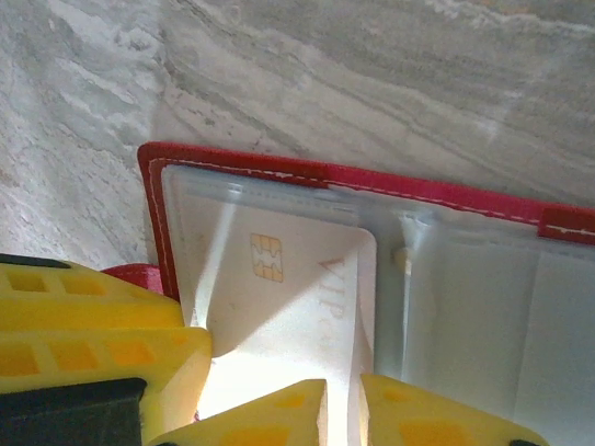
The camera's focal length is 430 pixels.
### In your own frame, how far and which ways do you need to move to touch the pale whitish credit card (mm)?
15 mm left, 20 mm up, 17 mm forward.

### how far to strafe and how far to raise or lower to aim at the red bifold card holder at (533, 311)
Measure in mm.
33 mm right, 28 mm up.

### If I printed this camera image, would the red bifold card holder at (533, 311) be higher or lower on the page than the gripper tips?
Higher.

